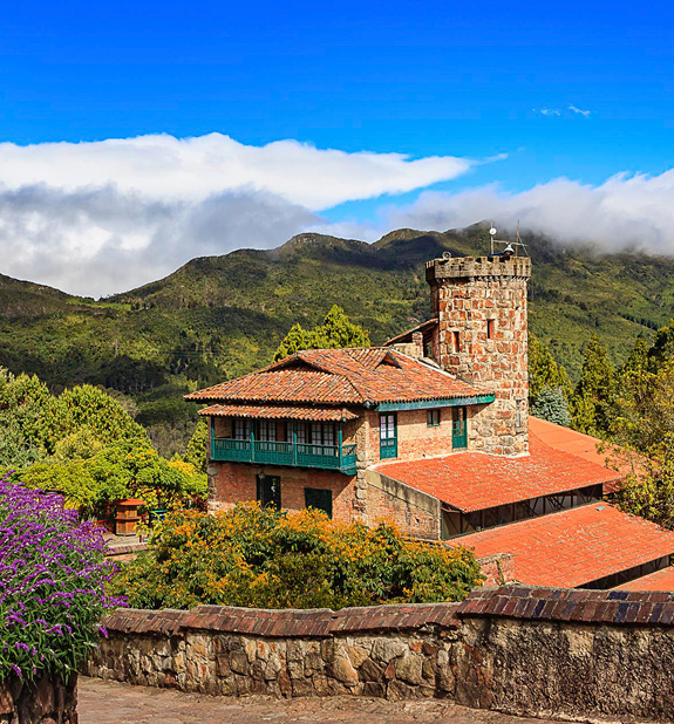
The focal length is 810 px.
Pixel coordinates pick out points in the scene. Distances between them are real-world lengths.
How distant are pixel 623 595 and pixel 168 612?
5.83 m

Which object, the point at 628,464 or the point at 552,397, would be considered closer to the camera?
the point at 628,464

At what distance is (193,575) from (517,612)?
25.6ft

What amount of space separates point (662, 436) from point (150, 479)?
20609 millimetres

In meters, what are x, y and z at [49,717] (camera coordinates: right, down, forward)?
(-2.11, 2.62, 5.98)

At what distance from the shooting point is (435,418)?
26.9m

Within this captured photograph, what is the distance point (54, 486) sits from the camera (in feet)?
105

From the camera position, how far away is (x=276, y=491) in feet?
87.7

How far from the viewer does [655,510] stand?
27793 millimetres

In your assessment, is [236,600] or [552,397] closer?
[236,600]

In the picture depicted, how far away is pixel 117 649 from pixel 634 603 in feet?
23.7

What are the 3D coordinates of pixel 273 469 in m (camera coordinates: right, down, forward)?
(-2.09, 3.55, 26.76)

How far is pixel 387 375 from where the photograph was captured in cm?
2692

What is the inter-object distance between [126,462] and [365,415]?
46.5 feet

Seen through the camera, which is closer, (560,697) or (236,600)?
(560,697)

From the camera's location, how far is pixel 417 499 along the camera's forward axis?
23.0m

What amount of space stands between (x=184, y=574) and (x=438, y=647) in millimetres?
7163

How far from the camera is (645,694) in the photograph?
260 inches

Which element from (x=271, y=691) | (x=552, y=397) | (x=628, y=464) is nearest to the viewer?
(x=271, y=691)

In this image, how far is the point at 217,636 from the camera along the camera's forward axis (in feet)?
31.8

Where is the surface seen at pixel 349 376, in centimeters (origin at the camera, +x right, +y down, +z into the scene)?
(41, 47, 2581)

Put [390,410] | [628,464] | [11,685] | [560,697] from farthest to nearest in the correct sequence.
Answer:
[628,464] > [390,410] > [560,697] > [11,685]

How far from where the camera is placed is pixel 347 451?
24275 mm
